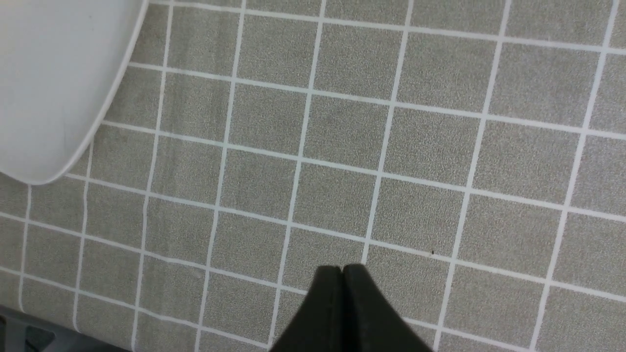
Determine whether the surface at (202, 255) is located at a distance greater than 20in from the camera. no
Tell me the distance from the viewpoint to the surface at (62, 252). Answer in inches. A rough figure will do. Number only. 12
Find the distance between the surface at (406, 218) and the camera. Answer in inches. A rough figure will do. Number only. 10
